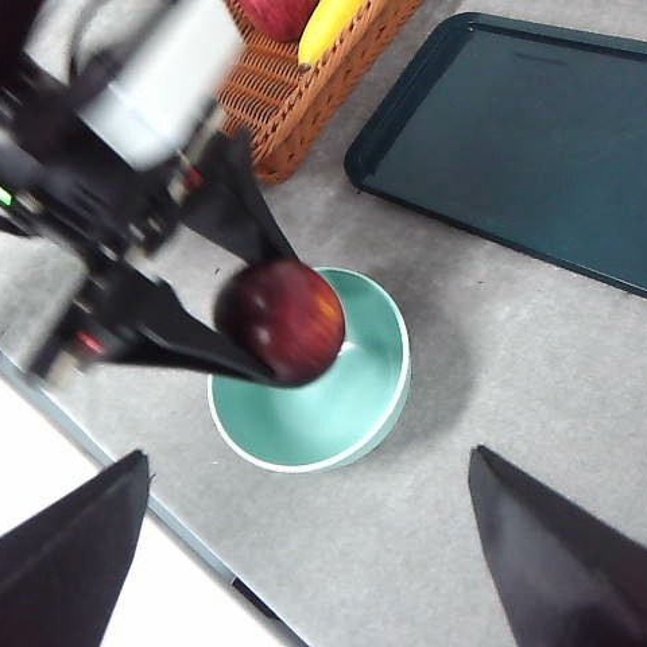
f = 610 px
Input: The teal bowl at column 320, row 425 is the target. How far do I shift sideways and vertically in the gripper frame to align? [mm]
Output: Move the gripper 6 mm to the right and 118 mm down.
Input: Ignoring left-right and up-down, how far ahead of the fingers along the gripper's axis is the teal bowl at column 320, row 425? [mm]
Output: Looks like 214 mm.
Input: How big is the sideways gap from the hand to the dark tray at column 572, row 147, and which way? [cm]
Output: Looks like 16.4 cm to the right.
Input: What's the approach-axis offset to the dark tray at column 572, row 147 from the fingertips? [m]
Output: 0.291 m.
